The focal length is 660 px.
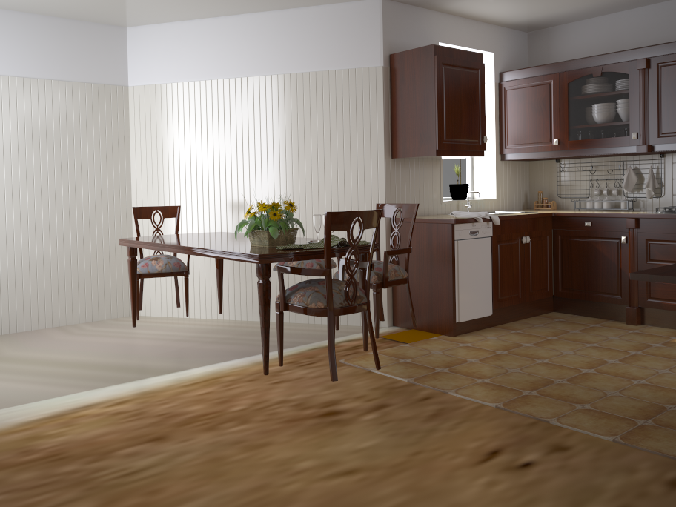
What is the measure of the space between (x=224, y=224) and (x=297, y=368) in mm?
1793

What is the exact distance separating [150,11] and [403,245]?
265 cm

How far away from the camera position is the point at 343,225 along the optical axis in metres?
2.87

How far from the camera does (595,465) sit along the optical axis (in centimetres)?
251

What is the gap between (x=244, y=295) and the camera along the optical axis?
5.30 m

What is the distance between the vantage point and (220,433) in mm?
2888

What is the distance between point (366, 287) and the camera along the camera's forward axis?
10.1ft

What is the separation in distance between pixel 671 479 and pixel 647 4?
4.06 metres

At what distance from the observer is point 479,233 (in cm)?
468

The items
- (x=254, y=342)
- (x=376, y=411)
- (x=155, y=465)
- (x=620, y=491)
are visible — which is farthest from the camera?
(x=254, y=342)

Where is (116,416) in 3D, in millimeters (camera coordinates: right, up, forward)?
(-1040, -762, 3124)

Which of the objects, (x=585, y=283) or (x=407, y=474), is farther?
(x=585, y=283)

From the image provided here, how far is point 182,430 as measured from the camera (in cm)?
293

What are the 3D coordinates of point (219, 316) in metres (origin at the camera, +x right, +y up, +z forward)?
(-0.97, -0.51, 5.38)

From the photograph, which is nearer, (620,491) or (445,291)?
(620,491)

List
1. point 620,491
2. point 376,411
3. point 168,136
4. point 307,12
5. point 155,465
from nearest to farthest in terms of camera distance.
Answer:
point 620,491, point 155,465, point 376,411, point 307,12, point 168,136

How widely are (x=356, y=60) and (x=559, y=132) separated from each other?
1793 mm

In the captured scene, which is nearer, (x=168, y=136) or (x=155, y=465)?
(x=155, y=465)

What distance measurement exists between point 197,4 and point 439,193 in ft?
7.81

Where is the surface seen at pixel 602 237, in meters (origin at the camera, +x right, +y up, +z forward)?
(2.00, 0.12, 5.01)

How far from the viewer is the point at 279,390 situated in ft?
11.4

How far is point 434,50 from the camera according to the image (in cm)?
450

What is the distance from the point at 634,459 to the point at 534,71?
373 centimetres
